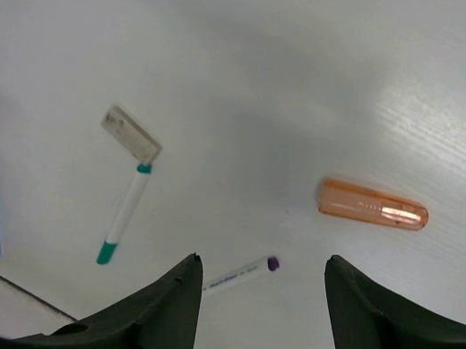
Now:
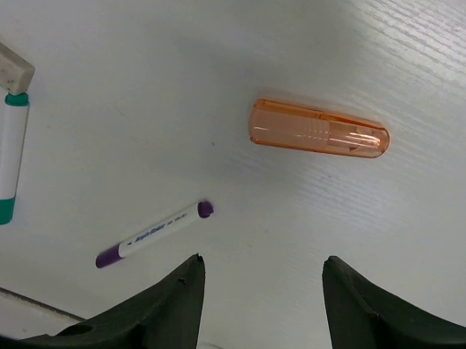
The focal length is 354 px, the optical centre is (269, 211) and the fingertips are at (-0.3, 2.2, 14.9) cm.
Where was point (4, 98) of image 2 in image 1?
[137, 167]
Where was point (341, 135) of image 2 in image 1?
[391, 211]
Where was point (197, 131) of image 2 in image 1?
[276, 201]
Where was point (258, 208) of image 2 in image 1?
[317, 267]
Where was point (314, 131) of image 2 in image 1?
[370, 207]
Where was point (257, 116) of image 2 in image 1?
[325, 192]
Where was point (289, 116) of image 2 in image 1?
[350, 194]
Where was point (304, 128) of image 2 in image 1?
[361, 203]
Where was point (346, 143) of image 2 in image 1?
[394, 217]
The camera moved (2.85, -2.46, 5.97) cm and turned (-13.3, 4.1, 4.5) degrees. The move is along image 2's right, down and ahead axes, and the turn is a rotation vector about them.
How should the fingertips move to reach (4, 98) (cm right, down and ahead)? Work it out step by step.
Same point in image 1: (137, 167)
Lens distortion: small
With the camera's turn undone = (137, 167) rotated by (13.3, -4.1, -4.5) degrees = (92, 89)
Disparity in x = 92 - 4 = 88 px
Pixels from centre = 92 - 269 = -177 px
Depth = (focal length × move right - pixels from centre × move ahead) / disparity = (354 × 2.85 - (-177) × 5.97) / 88 = (1008.9 - (-1056.69)) / 88 = 2065.59 / 88 = 23.5 cm
Right of the camera ≈ -17.9 cm
Down from the camera ≈ -7.6 cm
From the fingertips = (right, down, depth) - fingertips = (-17.9, -7.6, 23.5) - (-0.3, 2.2, 14.9) = (-17.6, -9.8, 8.6) cm
Would closing now pinch that exact spot? no
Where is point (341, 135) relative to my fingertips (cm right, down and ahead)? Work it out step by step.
Same point in image 1: (391, 211)
Lens distortion: small
With the camera's turn undone = (391, 211) rotated by (13.3, -4.1, -4.5) degrees = (363, 119)
Disparity in x = 363 - 341 = 22 px
Pixels from centre = 363 - 269 = 94 px
Depth = (focal length × move right - pixels from centre × move ahead) / disparity = (354 × 2.85 - 94 × 5.97) / 22 = (1008.9 - 561.18) / 22 = 447.72 / 22 = 20.4 cm
Right of the camera = (x - centre x) × depth / focal length = (341 - 269) × 20.4 / 354 = 4.1 cm
Down from the camera = (y - centre y) × depth / focal length = (135 - 211) × 20.4 / 354 = -4.4 cm
From the fingertips = (right, down, depth) - fingertips = (4.1, -4.4, 20.4) - (-0.3, 2.2, 14.9) = (4.4, -6.6, 5.5) cm
Would closing now pinch that exact spot? no
